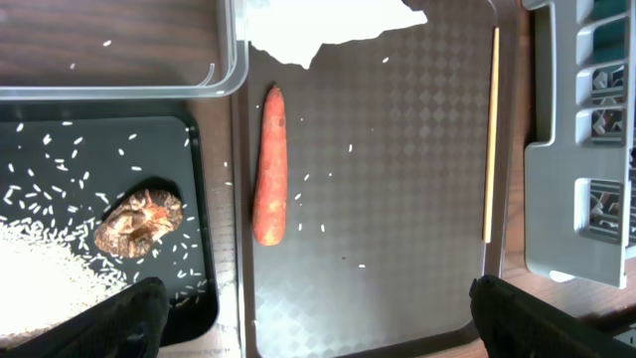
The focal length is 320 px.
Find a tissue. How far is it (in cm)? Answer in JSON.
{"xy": [292, 25], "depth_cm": 25.8}
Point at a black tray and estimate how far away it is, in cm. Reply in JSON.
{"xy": [104, 120], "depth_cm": 24.8}
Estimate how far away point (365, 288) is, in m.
0.340
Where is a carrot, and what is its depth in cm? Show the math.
Pixel: (268, 218)
Opposite edges: (268, 245), (275, 86)
Size in the image = √((275 − 268)² + (245 − 86)²) = 159 px
True size ≈ 13.8 cm
Distance = focal length × true size / size in the image = 320 × 13.8 / 159 = 27.8 cm
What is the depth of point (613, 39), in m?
0.303
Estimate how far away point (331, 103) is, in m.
0.304
